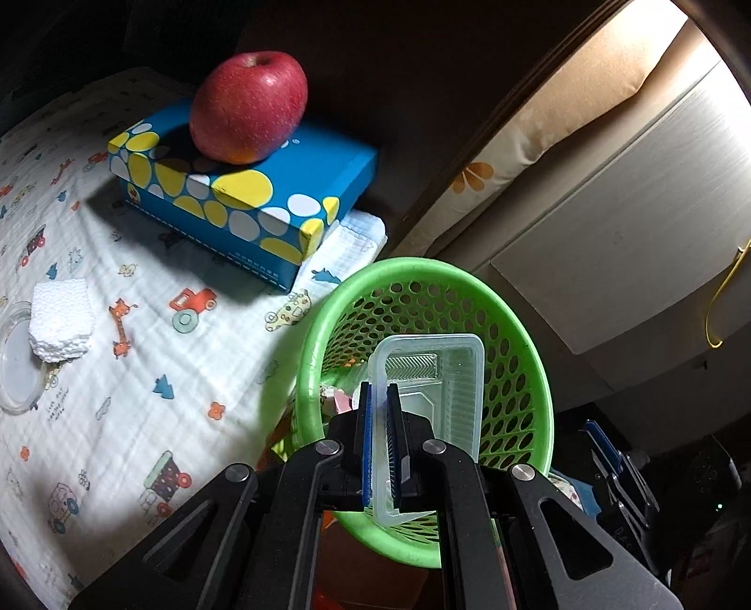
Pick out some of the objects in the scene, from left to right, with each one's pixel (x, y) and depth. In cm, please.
1. red apple: [248, 107], 12.6 cm
2. blue cardboard box: [268, 216], 16.4 cm
3. green plastic basket: [385, 298], 27.8 cm

